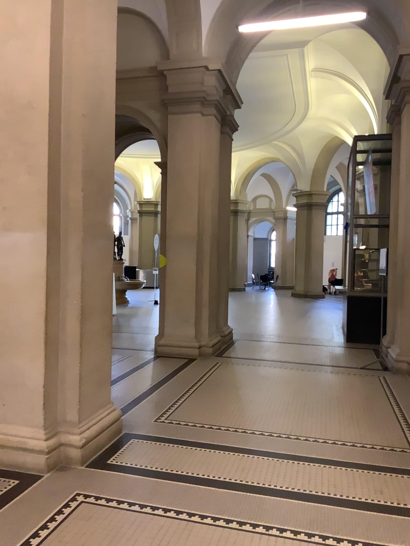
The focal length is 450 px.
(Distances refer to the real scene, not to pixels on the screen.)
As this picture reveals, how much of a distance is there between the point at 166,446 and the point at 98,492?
0.87m

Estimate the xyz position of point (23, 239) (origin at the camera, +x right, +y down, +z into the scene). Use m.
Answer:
(-1.36, -0.21, 3.43)

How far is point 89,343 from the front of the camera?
3.65 meters

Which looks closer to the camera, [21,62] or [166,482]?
[166,482]

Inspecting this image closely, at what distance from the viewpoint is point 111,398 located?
4.77m

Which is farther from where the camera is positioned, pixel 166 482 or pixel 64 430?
pixel 64 430

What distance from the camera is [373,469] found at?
343cm

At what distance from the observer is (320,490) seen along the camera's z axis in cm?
311

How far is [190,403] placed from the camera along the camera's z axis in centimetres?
480

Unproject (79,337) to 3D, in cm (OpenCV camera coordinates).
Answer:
(-97, 54, 351)

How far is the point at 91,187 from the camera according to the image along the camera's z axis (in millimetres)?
3588

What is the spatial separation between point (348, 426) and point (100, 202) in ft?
9.92

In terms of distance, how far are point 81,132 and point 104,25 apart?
103cm

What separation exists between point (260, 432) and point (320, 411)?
2.82 ft

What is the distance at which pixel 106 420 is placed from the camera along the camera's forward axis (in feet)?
12.7

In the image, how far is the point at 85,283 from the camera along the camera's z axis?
3.57 metres

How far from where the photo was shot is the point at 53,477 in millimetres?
3195

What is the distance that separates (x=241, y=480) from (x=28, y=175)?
2.72 metres

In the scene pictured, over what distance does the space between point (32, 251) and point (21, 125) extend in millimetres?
949

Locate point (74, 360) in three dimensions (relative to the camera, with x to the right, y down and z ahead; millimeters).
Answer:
(-993, 718, 3484)
